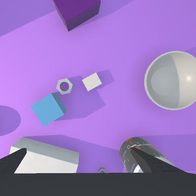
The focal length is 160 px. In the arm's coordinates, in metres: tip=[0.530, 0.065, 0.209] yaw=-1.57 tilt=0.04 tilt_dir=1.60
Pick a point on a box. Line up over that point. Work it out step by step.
Box: pixel (45, 158)
Going straight down, the gripper lands at: (82, 113)
Error right in the image ≈ -0.071 m
Error up in the image ≈ -0.080 m
Image right, in the arm's axes = (cos(yaw), sin(yaw)) = (cos(-1.57), sin(-1.57)) = (0.001, -1.000)
Image up, in the arm's axes = (-sin(yaw), cos(yaw)) = (1.000, 0.001)
Move = error right × image right + error up × image up = -0.071 × (0.001, -1.000) + (-0.080) × (1.000, 0.001) = (-0.080, 0.071) m
Goal = tip + move = (0.530, 0.065) + (-0.080, 0.071) = (0.450, 0.136) m
Length of the move = √((-0.080)² + 0.071²) = 0.107 m
Already lined up (within 0.02 m)? 0.107 ≥ 0.02, so no
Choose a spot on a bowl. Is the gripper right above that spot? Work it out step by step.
Bowl: pixel (174, 80)
Going straight down, the gripper lands at: (82, 113)
Error right in the image ≈ 0.201 m
Error up in the image ≈ 0.072 m
Image right, in the arm's axes = (cos(yaw), sin(yaw)) = (cos(-1.57), sin(-1.57)) = (0.001, -1.000)
Image up, in the arm's axes = (-sin(yaw), cos(yaw)) = (1.000, 0.001)
Move = error right × image right + error up × image up = 0.201 × (0.001, -1.000) + 0.072 × (1.000, 0.001) = (0.072, -0.201) m
Goal = tip + move = (0.530, 0.065) + (0.072, -0.201) = (0.602, -0.136) m
Length of the move = √(0.072² + (-0.201)²) = 0.214 m
Lined up (within 0.02 m)? 0.214 ≥ 0.02, so no
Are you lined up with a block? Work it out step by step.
Block: pixel (92, 81)
Going straight down, the gripper lands at: (82, 113)
Error right in the image ≈ 0.022 m
Error up in the image ≈ 0.070 m
Image right, in the arm's axes = (cos(yaw), sin(yaw)) = (cos(-1.57), sin(-1.57)) = (0.001, -1.000)
Image up, in the arm's axes = (-sin(yaw), cos(yaw)) = (1.000, 0.001)
Move = error right × image right + error up × image up = 0.022 × (0.001, -1.000) + 0.070 × (1.000, 0.001) = (0.070, -0.022) m
Goal = tip + move = (0.530, 0.065) + (0.070, -0.022) = (0.600, 0.043) m
Length of the move = √(0.070² + (-0.022)²) = 0.073 m
Lined up (within 0.02 m)? 0.073 ≥ 0.02, so no
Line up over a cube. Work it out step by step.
Cube: pixel (48, 109)
Going straight down, the gripper lands at: (82, 113)
Error right in the image ≈ -0.065 m
Error up in the image ≈ 0.016 m
Image right, in the arm's axes = (cos(yaw), sin(yaw)) = (cos(-1.57), sin(-1.57)) = (0.001, -1.000)
Image up, in the arm's axes = (-sin(yaw), cos(yaw)) = (1.000, 0.001)
Move = error right × image right + error up × image up = -0.065 × (0.001, -1.000) + 0.016 × (1.000, 0.001) = (0.016, 0.065) m
Goal = tip + move = (0.530, 0.065) + (0.016, 0.065) = (0.546, 0.130) m
Length of the move = √(0.016² + 0.065²) = 0.067 m
Already lined up (within 0.02 m)? 0.067 ≥ 0.02, so no
